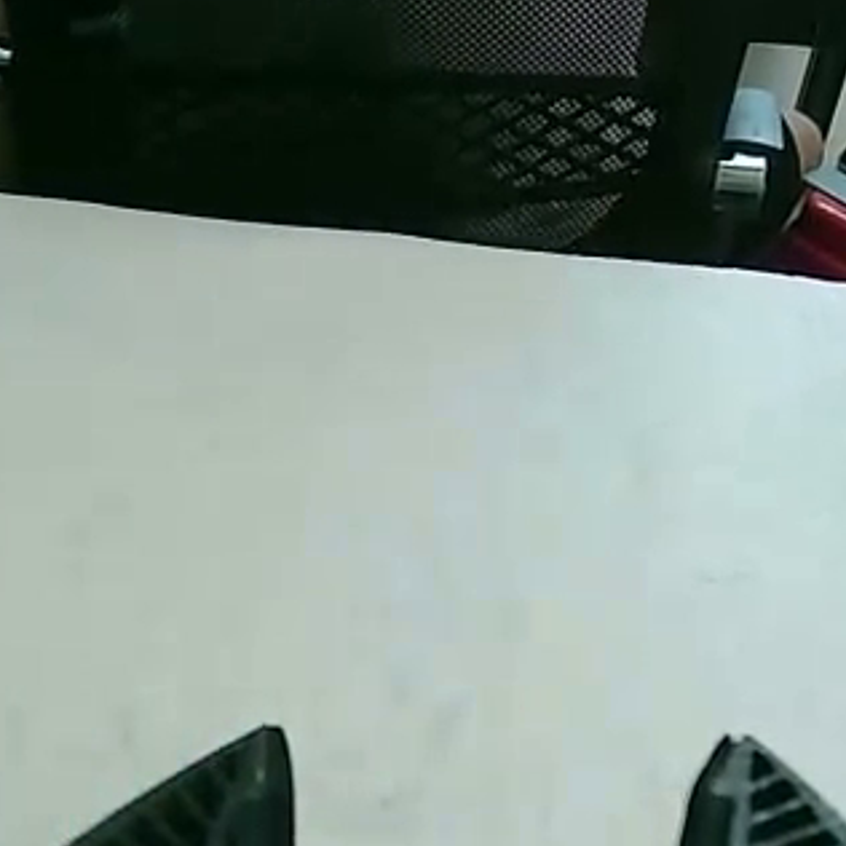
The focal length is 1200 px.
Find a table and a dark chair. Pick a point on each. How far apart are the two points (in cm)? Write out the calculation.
Table: pixel (483, 815), depth ≈ 25.4 cm
Dark chair: pixel (376, 95), depth ≈ 63.9 cm
Offset in the image plane ≈ 31.3 cm
Depth offset = 63.9 - 25.4 = 38.5 cm
Total distance = √(offset in the image plane² + depth offset²) = √(31.3² + 38.5²) = 49.6 cm
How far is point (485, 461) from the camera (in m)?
0.341
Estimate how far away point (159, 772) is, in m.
0.258
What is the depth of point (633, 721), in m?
0.274
